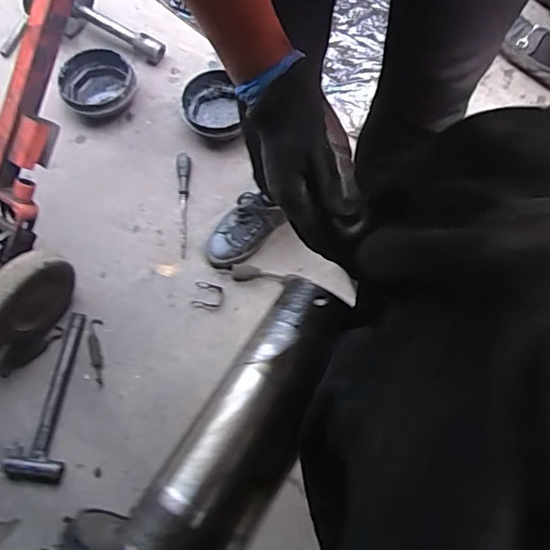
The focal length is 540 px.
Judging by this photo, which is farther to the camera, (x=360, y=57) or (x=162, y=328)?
(x=360, y=57)

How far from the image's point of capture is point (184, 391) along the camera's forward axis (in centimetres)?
99.1

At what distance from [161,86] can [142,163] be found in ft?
0.65

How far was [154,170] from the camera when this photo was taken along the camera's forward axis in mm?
1164

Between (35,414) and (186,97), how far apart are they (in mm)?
687

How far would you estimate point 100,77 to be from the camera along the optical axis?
122.8 cm

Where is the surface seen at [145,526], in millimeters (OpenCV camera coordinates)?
(-90, 175, 394)

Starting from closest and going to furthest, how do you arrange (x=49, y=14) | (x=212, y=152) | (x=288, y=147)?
(x=288, y=147), (x=49, y=14), (x=212, y=152)

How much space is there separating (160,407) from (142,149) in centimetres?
55.2

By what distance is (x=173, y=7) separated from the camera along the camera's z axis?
131.1 centimetres

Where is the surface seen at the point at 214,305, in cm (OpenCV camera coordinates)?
(-11.6, 5.8, 105.2)

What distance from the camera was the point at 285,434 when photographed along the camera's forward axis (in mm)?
416

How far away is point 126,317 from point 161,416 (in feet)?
0.67

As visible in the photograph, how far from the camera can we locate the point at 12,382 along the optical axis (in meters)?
1.02

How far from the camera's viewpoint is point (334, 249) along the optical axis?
0.39 metres

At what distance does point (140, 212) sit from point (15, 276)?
293 mm

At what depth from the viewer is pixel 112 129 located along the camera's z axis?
3.991 ft

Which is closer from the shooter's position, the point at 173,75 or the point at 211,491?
the point at 211,491

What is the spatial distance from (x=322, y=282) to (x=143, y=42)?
2.271 feet

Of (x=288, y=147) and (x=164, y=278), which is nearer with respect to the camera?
(x=288, y=147)

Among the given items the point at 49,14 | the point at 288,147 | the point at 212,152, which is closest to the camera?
the point at 288,147

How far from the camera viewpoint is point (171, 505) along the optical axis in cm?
39.9

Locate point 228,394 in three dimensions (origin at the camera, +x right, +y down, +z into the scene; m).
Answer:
(-0.036, 0.093, 0.429)
